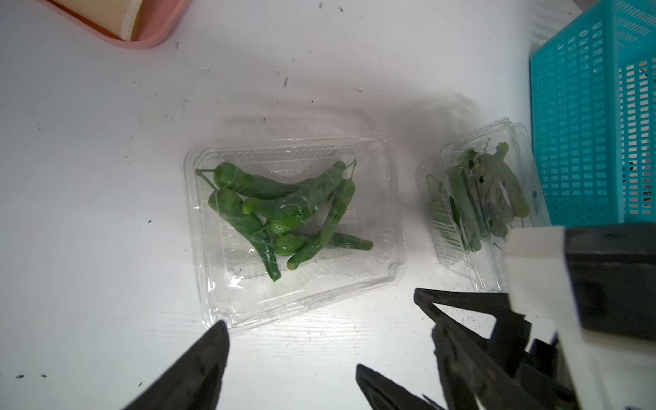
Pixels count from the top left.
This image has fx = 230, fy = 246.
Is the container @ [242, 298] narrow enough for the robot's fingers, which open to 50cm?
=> yes
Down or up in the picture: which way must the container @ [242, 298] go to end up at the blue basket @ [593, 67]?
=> up
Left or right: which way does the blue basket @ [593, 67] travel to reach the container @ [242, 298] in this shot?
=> left
